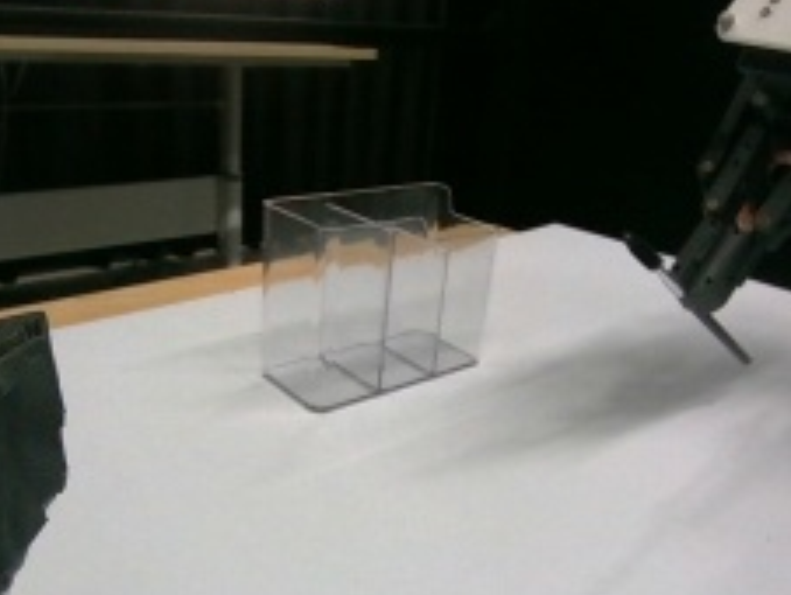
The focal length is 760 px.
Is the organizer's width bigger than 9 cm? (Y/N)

Y

